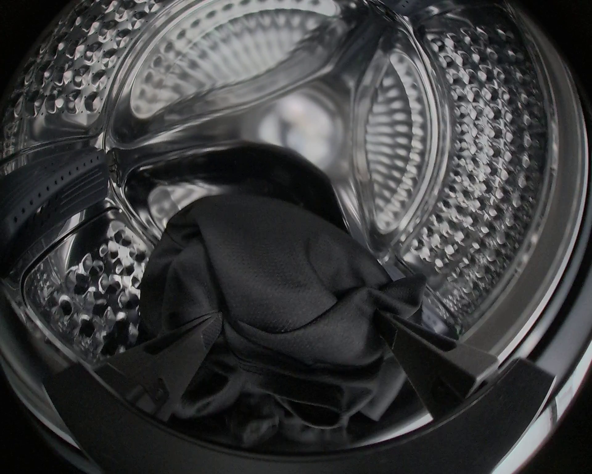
Need depth of the point at 167,203 from the camera. In inches, please.
7
Need depth of the point at 187,183 from the camera. In inches, please.
6
Is the gap between the camera and the point at 425,172 smaller than 4 inches? (yes/no)
no
